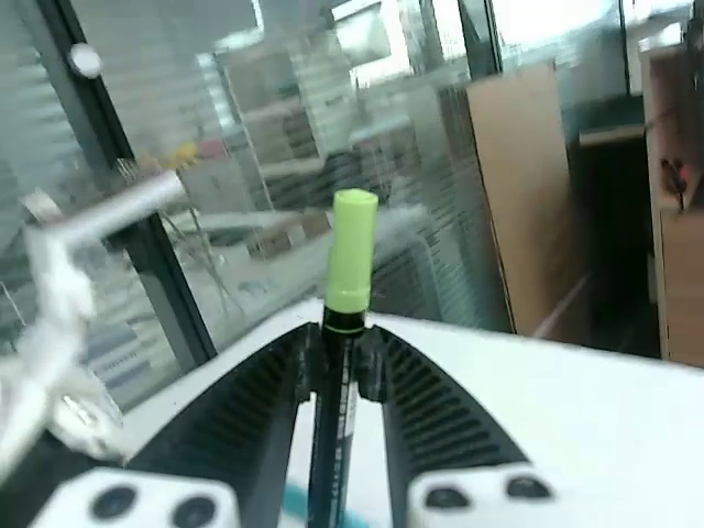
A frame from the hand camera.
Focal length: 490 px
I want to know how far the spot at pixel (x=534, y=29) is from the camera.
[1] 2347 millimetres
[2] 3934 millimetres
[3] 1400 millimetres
[3]
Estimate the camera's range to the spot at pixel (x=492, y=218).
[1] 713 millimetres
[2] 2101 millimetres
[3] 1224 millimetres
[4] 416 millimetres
[3]
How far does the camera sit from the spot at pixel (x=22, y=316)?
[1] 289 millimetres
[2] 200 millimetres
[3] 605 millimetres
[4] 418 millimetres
[3]
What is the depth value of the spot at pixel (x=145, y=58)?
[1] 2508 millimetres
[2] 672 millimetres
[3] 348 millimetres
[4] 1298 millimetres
[2]
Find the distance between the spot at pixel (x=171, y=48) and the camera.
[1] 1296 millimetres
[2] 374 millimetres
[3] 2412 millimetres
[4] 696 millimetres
[4]
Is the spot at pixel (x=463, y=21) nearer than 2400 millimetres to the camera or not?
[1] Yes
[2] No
[1]
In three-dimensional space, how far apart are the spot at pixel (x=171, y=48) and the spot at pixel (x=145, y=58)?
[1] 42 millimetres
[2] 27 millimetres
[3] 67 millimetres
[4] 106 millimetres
[1]
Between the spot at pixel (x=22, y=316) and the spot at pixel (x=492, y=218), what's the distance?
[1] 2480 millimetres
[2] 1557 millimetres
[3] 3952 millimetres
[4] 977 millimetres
[4]
